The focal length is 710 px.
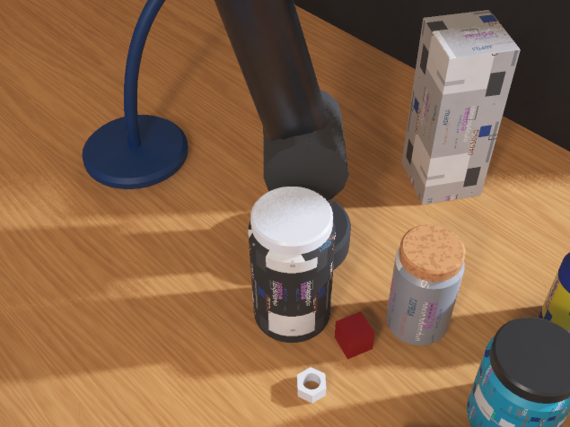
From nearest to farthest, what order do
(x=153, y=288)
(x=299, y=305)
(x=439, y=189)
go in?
(x=299, y=305)
(x=153, y=288)
(x=439, y=189)

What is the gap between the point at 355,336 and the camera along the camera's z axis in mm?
661

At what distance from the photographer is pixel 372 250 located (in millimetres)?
769

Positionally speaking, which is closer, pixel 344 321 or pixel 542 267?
pixel 344 321

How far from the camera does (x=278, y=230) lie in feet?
1.945

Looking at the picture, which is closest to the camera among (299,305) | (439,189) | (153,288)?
(299,305)

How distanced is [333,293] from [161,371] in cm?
18.9

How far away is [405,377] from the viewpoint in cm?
66.2

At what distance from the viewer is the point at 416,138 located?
31.33 inches

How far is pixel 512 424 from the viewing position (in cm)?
56.8

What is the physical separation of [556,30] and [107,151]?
0.720m

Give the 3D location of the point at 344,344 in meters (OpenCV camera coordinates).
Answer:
(0.056, 0.125, 0.672)

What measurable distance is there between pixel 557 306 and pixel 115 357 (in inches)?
16.57

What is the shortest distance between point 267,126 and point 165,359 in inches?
9.56

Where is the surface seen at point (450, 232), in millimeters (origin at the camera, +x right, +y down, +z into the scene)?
(148, 17, 632)

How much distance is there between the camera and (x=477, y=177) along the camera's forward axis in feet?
2.627

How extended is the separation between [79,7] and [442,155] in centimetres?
66.0

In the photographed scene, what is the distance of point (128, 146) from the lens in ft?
2.831

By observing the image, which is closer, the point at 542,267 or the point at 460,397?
the point at 460,397

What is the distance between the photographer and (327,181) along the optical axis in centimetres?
64.9

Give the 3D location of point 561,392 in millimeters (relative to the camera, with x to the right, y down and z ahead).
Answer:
(209, 136, 533)

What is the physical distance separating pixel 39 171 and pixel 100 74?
20.2 cm

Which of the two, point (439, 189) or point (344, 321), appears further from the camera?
point (439, 189)
